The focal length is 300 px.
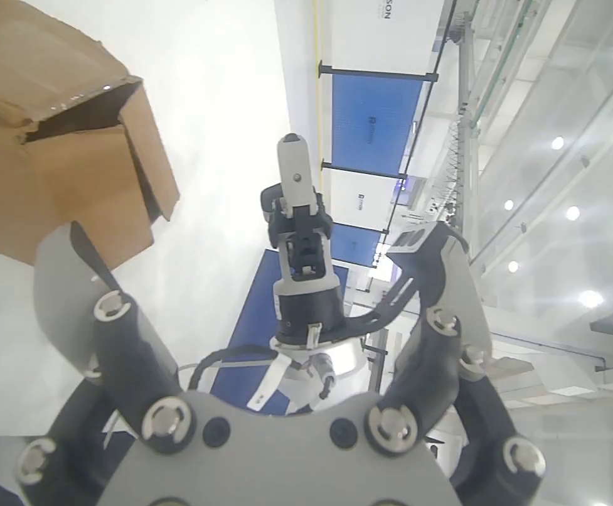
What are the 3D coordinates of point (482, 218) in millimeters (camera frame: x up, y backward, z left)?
(654, -5877, -3359)

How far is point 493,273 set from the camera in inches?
236.92

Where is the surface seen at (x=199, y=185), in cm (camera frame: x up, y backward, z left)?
(8.4, -36.2, 13.4)

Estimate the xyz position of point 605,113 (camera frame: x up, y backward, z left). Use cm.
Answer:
(160.6, -335.7, -352.5)

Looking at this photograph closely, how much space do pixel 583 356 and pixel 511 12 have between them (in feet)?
17.867

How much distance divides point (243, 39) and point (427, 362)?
44.6 centimetres

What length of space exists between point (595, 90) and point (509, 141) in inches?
61.86

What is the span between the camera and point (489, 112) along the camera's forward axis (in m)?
5.366

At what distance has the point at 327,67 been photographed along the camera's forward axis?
9.558ft

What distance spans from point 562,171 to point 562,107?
1043 millimetres

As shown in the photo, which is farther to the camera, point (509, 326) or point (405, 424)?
point (509, 326)

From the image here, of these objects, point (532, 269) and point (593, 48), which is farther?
point (532, 269)

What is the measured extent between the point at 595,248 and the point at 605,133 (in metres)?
1.717

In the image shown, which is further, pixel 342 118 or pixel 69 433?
pixel 342 118

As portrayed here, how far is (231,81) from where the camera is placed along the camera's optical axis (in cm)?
37.3

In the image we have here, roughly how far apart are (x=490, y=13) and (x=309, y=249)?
21.007ft

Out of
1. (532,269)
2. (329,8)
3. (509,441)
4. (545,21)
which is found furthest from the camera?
(532,269)

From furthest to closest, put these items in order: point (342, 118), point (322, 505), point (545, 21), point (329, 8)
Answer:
point (545, 21)
point (342, 118)
point (329, 8)
point (322, 505)

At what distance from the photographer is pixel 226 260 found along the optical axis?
49.7cm

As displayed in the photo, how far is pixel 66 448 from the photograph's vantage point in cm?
6.9

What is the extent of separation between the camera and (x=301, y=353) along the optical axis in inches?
8.87

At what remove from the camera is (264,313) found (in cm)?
64.7

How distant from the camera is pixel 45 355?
212mm
